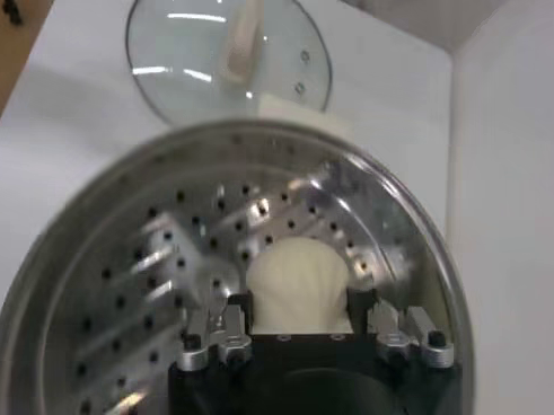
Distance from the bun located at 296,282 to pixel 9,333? 15.4 cm
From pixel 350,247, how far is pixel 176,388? 22.0 cm
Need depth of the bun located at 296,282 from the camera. 23.3 cm
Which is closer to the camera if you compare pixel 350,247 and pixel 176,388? pixel 176,388
